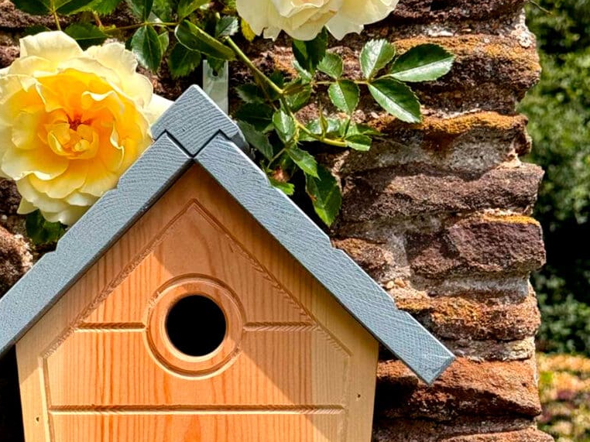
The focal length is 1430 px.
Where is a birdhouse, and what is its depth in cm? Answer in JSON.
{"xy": [196, 425], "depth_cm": 71.5}
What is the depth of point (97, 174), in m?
0.71
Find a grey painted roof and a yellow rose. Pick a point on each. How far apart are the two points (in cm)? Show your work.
Grey painted roof: pixel (140, 193), depth ≈ 69.8 cm
Yellow rose: pixel (67, 122), depth ≈ 70.3 cm
Offset in the image plane ≈ 5.1 cm
Depth offset = 70.3 - 69.8 = 0.5 cm
Straight-line distance = √(offset in the image plane² + depth offset²) = √(5.1² + 0.5²) = 5.1 cm
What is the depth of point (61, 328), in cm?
71.7
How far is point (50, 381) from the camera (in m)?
0.72
